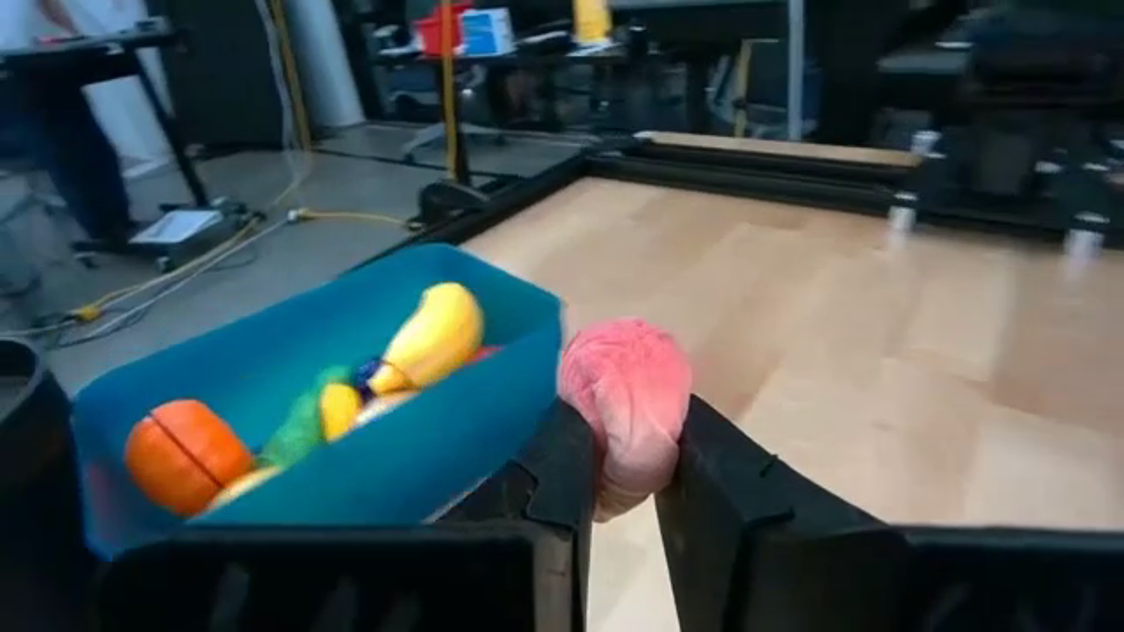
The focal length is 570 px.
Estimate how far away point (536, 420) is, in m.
0.272
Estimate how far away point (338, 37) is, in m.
4.516
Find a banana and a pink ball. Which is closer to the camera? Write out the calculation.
Banana: pixel (434, 343), depth ≈ 26.8 cm
Pink ball: pixel (626, 366), depth ≈ 8.9 cm
Comparison: 8.9 < 26.8
Closer to the camera: pink ball
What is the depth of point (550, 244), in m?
0.476
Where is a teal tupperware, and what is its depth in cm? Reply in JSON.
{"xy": [380, 480], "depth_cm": 21.8}
